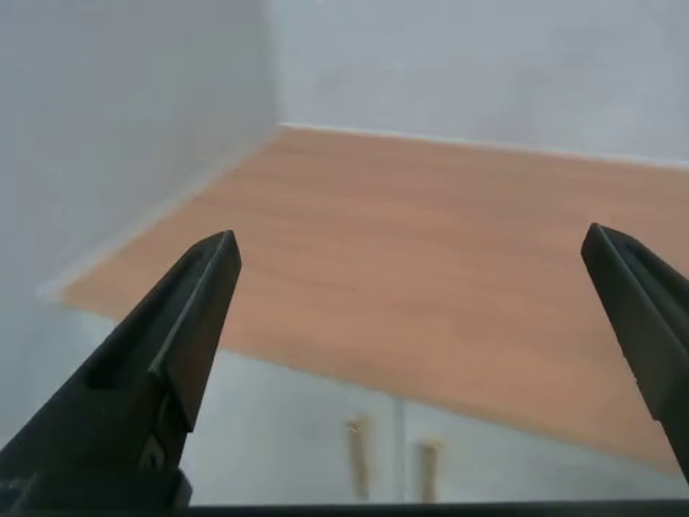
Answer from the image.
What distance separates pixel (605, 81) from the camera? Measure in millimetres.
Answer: 734 mm.
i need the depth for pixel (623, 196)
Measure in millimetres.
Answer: 703 mm.
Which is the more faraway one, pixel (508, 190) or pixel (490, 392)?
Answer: Pixel (508, 190).
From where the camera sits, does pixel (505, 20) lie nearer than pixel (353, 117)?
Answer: Yep.
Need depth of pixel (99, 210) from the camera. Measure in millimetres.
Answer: 658 mm.
